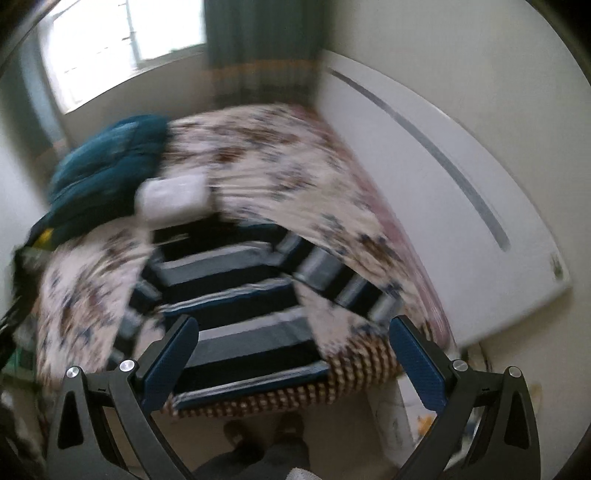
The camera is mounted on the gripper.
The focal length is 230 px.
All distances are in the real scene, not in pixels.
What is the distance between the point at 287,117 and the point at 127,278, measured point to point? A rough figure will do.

50 inches

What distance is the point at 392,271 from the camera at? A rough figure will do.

29 inches

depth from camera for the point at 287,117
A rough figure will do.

50 inches

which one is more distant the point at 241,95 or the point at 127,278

the point at 241,95

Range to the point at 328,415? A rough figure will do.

34 inches

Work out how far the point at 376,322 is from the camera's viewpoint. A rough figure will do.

25 inches

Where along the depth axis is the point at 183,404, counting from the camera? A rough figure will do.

19 inches

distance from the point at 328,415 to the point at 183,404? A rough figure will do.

28 inches

